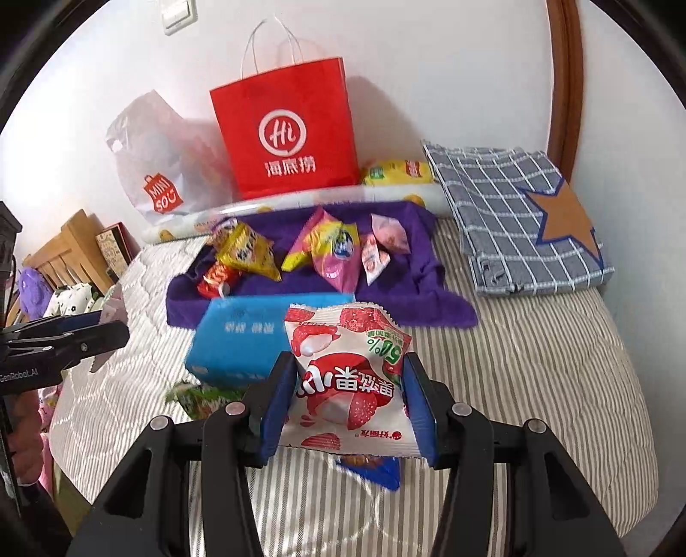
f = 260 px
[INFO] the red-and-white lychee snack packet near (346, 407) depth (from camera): 10 centimetres.
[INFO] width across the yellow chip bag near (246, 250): 5 centimetres.
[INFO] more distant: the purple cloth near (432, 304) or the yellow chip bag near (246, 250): The yellow chip bag.
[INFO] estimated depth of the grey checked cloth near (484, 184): 37 centimetres.
